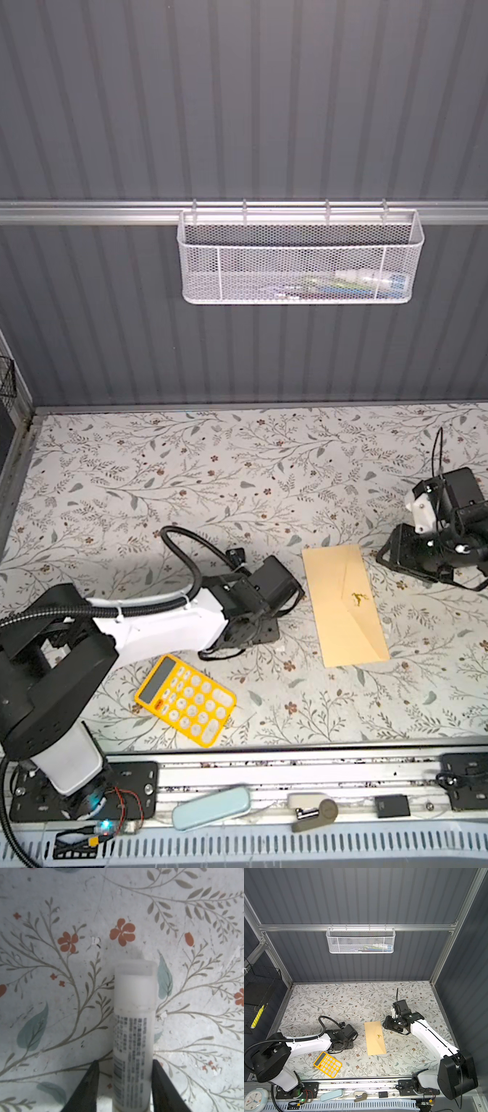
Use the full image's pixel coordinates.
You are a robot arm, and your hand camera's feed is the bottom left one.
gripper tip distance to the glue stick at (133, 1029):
3.7 cm
